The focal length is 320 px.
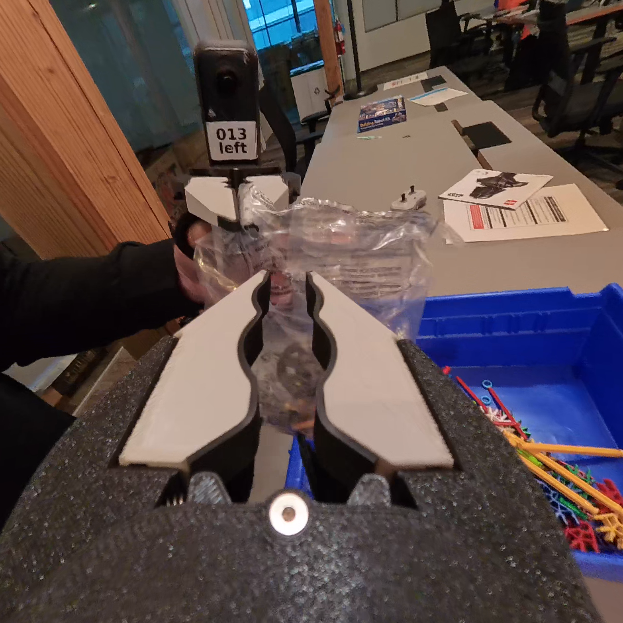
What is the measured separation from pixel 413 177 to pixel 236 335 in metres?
1.08

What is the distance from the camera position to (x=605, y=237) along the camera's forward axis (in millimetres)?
492

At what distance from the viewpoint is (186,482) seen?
0.200 ft

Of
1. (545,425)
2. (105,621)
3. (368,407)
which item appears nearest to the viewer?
(105,621)

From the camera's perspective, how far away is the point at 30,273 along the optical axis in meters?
0.31

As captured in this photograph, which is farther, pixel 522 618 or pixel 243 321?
pixel 243 321

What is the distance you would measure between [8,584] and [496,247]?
0.61 m

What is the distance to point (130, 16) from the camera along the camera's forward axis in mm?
2544

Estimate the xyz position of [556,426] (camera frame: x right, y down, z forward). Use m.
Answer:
(0.229, 0.108, 0.320)

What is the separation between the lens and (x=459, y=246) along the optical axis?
2.368 ft

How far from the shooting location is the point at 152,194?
23.52 inches

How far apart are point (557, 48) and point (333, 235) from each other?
2.58 meters

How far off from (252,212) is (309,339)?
0.213ft

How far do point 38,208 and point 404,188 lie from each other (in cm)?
90.0

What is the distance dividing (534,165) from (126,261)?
1.04 meters

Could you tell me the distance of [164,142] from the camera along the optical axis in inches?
112.71

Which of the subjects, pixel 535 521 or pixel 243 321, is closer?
pixel 535 521

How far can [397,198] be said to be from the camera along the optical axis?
3.130 feet

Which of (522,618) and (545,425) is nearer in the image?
(522,618)

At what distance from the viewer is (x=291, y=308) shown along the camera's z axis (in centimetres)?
14.8

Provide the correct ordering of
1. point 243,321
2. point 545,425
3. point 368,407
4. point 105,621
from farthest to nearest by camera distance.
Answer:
point 545,425, point 243,321, point 368,407, point 105,621

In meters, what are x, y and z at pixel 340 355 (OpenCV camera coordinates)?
(0.008, 0.012, 0.090)

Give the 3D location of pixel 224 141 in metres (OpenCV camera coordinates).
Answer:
(-0.073, -0.139, 0.257)
